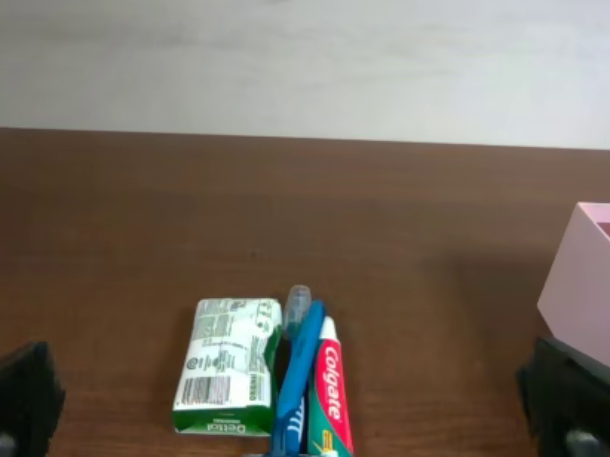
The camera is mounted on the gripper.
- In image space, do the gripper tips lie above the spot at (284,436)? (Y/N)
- Y
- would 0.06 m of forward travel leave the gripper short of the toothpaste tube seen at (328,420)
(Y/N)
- Y
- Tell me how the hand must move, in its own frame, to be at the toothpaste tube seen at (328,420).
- Right 2 cm, down 15 cm, forward 10 cm
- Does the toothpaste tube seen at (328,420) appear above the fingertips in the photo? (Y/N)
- N
